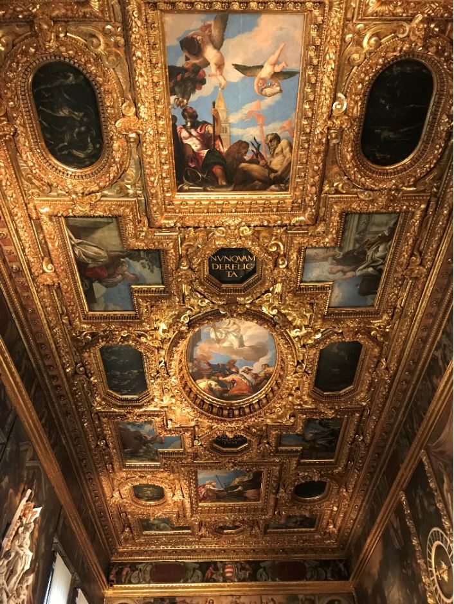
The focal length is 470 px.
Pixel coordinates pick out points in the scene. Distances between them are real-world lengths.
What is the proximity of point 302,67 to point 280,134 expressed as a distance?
90 cm

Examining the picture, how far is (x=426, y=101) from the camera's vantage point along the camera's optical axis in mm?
6293

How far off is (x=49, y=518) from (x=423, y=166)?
968 centimetres

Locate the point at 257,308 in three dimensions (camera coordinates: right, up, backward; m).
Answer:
(0.56, -0.11, -8.63)

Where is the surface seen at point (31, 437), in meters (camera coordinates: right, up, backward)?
(-3.68, -2.56, -8.94)

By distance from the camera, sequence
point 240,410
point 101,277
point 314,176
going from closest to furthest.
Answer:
point 314,176
point 101,277
point 240,410

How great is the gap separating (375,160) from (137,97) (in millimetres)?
3423

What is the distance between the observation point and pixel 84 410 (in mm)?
10281

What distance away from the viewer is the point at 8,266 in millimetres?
7520

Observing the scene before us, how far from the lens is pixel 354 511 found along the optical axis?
44.6 ft

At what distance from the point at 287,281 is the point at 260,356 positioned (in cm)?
213

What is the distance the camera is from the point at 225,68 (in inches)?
233

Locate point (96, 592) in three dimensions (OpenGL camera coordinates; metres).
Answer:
(-3.75, -8.31, -13.55)

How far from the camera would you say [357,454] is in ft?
38.9

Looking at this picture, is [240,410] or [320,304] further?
[240,410]

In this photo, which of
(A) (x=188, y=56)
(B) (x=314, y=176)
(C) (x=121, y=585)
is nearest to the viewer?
(A) (x=188, y=56)

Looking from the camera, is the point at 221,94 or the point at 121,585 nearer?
the point at 221,94

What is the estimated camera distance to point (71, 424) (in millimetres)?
10531

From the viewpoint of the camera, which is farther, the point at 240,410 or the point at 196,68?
the point at 240,410

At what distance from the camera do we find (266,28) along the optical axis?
5.61 meters

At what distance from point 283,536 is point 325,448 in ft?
15.8

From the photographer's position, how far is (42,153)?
644cm

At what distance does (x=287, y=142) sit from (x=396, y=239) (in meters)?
2.56
